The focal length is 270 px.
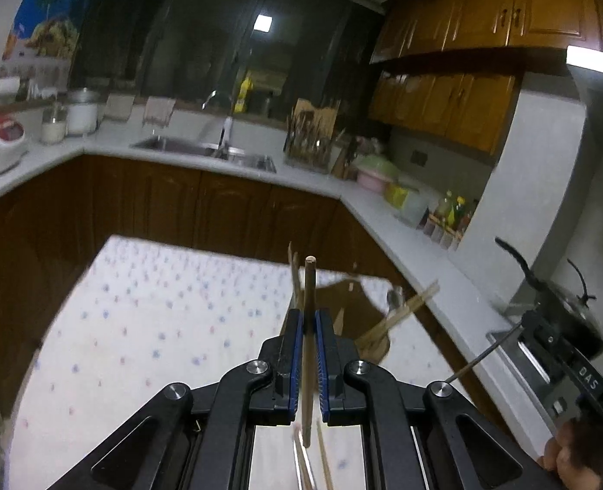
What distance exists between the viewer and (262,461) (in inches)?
9.91

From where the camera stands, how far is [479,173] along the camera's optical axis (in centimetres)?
111.0

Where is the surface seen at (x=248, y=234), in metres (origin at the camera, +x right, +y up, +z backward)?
(-0.279, 0.054, -1.393)

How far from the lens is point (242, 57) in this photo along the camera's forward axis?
1505mm

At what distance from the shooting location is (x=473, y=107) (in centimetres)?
84.1

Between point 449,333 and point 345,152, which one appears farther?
point 345,152

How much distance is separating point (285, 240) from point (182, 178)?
630 millimetres

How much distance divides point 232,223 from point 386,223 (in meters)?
0.76

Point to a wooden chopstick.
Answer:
(309, 282)

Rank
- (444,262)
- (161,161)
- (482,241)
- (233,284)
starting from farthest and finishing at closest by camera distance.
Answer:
(161,161), (444,262), (482,241), (233,284)

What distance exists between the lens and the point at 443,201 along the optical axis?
4.016ft

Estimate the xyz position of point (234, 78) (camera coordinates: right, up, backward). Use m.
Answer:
(-0.472, 1.160, -1.567)

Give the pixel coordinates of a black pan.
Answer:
(565, 310)

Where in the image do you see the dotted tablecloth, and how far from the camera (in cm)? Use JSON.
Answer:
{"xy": [145, 319], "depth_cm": 39.0}

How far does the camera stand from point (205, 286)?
0.52 m

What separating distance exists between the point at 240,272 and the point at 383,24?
204.5cm

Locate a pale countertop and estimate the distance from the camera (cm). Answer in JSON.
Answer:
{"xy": [362, 206], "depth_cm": 126.3}

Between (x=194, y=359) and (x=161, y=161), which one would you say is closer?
(x=194, y=359)

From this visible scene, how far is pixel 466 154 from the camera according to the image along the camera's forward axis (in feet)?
3.95

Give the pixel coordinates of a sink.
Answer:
(205, 150)

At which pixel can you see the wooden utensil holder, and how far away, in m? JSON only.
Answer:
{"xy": [357, 297], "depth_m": 0.367}

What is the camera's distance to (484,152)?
795 mm

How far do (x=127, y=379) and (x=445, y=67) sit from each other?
5.344 feet
